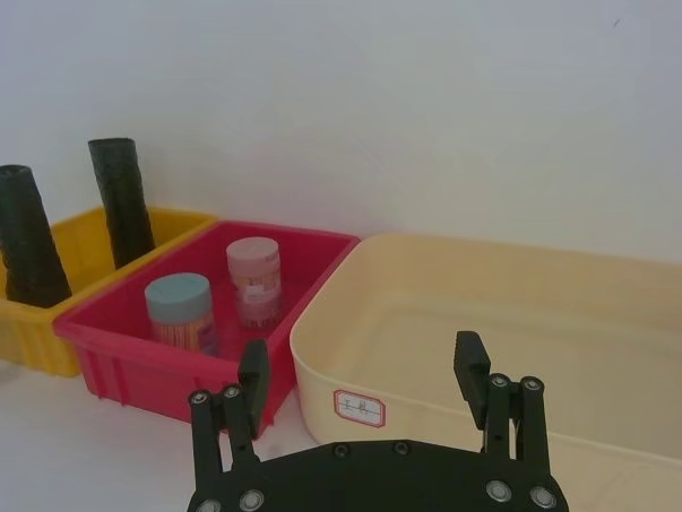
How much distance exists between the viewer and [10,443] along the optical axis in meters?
0.330

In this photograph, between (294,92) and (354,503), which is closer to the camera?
(354,503)

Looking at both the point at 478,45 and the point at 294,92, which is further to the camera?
the point at 294,92

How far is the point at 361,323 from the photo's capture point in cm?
43.9

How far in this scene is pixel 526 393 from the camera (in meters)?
0.142

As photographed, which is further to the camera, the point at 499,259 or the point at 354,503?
the point at 499,259

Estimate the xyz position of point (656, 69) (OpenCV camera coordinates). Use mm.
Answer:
(249, -147, 348)

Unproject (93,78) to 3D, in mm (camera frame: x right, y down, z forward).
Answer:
(-300, -215, 535)

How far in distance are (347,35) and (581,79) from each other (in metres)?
0.208

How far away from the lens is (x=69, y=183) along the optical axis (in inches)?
24.64

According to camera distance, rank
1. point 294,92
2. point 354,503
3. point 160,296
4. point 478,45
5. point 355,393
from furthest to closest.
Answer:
point 294,92 → point 478,45 → point 160,296 → point 355,393 → point 354,503

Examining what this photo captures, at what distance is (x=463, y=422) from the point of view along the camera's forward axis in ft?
0.765

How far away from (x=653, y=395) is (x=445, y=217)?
23.2 centimetres

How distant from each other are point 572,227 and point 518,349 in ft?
0.416

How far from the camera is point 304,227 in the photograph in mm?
515

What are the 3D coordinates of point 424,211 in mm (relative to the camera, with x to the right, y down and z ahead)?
(86, -46, 460)

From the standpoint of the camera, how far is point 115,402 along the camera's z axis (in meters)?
0.358

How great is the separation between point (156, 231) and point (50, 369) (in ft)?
0.753

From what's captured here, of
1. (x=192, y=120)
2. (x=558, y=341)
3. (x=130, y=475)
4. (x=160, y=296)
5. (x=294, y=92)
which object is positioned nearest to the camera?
(x=130, y=475)

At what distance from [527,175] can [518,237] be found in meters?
0.063

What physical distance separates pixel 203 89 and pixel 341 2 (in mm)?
181

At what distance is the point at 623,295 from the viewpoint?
413 mm

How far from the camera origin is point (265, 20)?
17.06 inches
